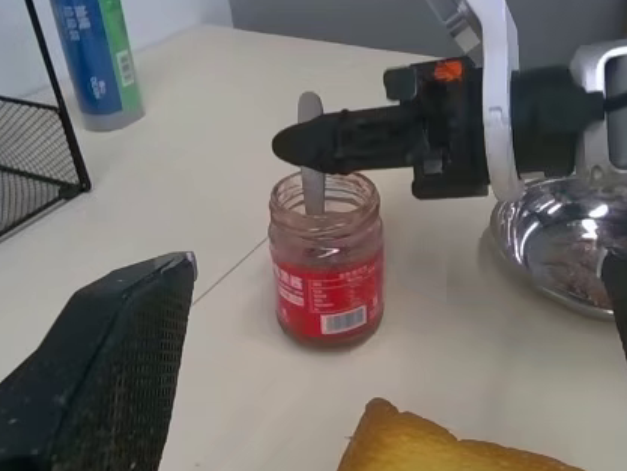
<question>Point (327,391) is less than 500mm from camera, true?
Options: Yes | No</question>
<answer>Yes</answer>
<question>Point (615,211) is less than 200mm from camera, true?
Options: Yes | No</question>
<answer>No</answer>
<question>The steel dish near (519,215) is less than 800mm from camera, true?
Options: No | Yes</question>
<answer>Yes</answer>
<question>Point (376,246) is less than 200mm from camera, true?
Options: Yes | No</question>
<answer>No</answer>
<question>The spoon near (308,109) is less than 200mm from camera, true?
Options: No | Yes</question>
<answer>No</answer>
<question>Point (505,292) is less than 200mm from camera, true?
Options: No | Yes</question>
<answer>No</answer>
